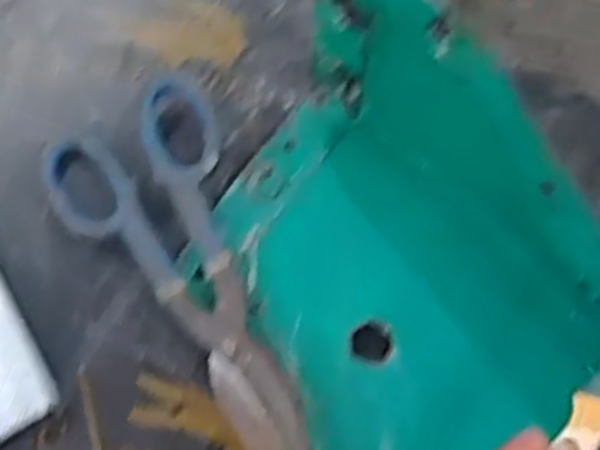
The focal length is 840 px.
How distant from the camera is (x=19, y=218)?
1.678ft

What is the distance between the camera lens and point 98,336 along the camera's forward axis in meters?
0.49

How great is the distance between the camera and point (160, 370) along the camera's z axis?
48.5 centimetres

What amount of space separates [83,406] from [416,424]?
189 mm

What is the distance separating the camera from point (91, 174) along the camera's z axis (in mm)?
514

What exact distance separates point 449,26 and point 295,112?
0.17 m

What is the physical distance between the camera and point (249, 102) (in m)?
0.55

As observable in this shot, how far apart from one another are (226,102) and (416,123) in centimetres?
12.6

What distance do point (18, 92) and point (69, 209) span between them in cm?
9.8

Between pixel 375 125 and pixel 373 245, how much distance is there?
0.07 meters

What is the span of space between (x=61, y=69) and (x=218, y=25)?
11.2 centimetres

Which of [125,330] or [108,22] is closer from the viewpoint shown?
[125,330]

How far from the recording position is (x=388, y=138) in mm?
522

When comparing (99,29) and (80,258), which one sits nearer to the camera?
(80,258)

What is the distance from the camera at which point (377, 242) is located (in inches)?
20.02

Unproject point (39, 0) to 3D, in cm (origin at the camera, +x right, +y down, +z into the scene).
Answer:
(-18.6, -16.0, 57.4)

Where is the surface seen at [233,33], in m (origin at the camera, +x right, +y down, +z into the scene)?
(-0.047, -0.133, 0.568)

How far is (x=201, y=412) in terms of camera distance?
0.48m

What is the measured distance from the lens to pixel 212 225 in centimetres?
50.0

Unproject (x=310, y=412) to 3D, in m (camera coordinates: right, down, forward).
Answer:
(0.005, 0.101, 0.464)

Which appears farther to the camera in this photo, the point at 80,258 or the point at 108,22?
the point at 108,22
